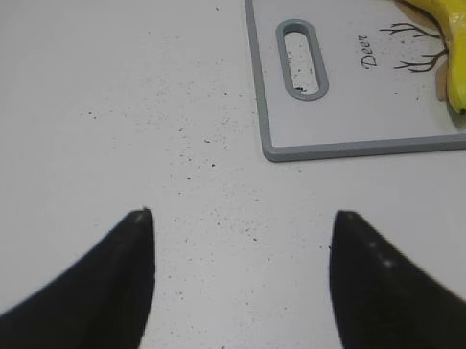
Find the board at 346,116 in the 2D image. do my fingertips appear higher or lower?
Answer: In the 2D image, the fingertips appear lower than the board at 346,116.
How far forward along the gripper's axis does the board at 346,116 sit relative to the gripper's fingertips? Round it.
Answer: Around 11 inches to go.
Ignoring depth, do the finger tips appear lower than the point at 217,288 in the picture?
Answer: No.
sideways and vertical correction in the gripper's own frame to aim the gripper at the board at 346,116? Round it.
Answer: You'd move 4 inches to the right and 3 inches down.
